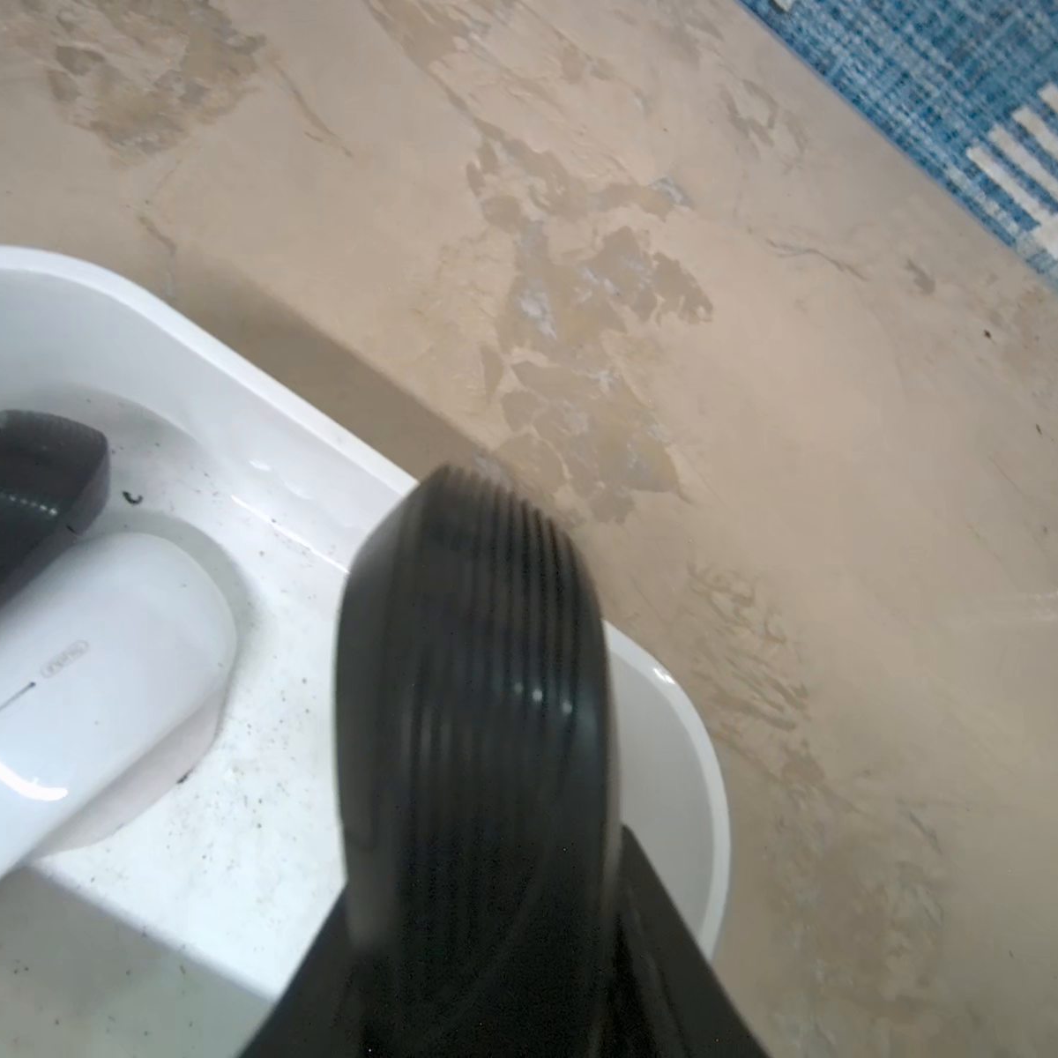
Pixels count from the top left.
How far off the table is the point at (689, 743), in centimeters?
Its height is 7 centimeters.
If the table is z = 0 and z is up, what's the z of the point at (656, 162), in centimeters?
Its height is 0 centimeters.
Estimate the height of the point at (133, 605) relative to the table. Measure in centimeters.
It's 3 centimeters up.
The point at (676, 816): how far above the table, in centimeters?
It's 6 centimeters up.
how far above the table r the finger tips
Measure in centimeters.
I'd estimate 12 centimeters.
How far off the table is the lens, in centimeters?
It's 22 centimeters up.
